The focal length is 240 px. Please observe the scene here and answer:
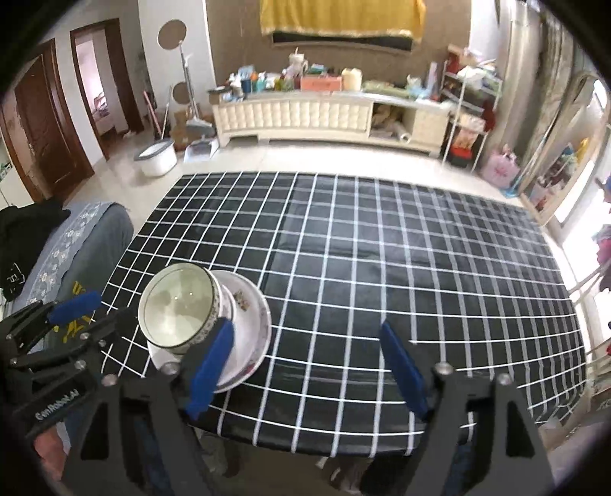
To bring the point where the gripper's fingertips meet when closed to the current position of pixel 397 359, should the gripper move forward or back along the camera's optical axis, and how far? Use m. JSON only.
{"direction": "back", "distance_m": 0.037}

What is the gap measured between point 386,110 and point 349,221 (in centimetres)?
159.1

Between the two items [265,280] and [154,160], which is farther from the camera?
[154,160]

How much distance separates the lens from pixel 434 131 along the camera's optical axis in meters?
1.39

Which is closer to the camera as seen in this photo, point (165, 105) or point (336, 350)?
point (336, 350)

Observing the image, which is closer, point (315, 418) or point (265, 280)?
point (315, 418)

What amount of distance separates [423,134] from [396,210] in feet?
4.71

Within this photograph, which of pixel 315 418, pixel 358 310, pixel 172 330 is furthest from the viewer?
pixel 358 310

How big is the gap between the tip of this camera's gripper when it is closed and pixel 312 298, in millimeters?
238

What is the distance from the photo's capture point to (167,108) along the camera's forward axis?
5.013 ft

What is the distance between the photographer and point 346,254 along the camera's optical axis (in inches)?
16.45

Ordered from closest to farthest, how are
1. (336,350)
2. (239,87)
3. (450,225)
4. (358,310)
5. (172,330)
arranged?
(172,330) → (336,350) → (358,310) → (450,225) → (239,87)

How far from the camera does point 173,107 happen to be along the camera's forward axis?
161.2 cm

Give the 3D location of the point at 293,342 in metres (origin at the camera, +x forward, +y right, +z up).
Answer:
(0.322, -0.019, -0.121)

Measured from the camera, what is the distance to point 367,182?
557 millimetres

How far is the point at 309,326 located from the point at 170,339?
19.8cm

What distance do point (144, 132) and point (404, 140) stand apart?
3305 mm

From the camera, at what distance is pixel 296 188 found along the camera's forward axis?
542mm

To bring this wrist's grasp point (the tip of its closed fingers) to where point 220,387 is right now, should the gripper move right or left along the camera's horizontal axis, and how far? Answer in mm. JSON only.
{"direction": "left", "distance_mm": 103}

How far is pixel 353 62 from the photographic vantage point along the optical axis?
50.21 inches

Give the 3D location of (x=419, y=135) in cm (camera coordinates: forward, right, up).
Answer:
(144.5, 85.9, 94.0)

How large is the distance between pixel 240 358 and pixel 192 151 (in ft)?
6.07

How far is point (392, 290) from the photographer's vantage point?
370 mm

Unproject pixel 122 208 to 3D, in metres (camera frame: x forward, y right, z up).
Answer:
(0.640, -0.670, 0.186)

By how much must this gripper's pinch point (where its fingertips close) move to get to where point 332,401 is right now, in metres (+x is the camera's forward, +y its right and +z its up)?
(0.138, 0.033, -0.153)

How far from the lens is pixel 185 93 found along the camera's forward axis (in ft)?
5.01

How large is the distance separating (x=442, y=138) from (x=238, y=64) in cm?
174.8
